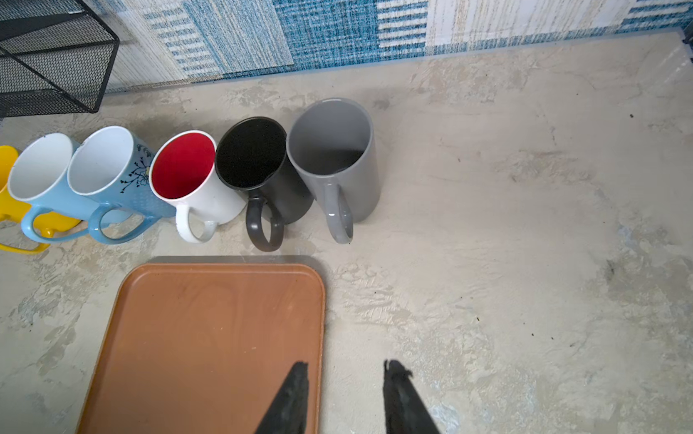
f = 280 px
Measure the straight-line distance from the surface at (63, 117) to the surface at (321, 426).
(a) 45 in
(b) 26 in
b
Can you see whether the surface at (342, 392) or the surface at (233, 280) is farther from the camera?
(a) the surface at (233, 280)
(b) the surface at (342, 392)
a
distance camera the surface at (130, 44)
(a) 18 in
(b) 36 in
a
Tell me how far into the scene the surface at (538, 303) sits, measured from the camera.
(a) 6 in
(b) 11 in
b
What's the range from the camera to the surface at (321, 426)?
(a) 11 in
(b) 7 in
a
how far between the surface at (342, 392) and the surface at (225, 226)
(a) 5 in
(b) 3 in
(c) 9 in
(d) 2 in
c
